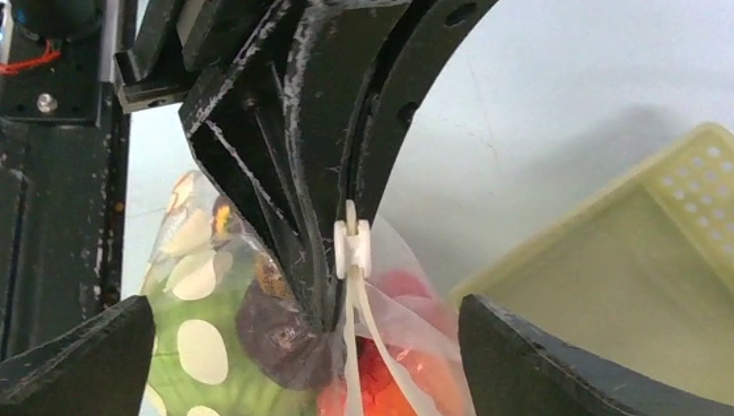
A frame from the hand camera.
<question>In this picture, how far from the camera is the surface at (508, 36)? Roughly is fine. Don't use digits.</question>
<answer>fifty-eight centimetres</answer>
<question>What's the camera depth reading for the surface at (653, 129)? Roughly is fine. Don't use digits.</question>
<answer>fifty-seven centimetres</answer>
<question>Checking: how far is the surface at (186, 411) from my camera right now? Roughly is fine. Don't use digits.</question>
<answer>twenty-two centimetres</answer>
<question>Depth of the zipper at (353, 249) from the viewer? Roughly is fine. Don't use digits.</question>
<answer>sixteen centimetres</answer>
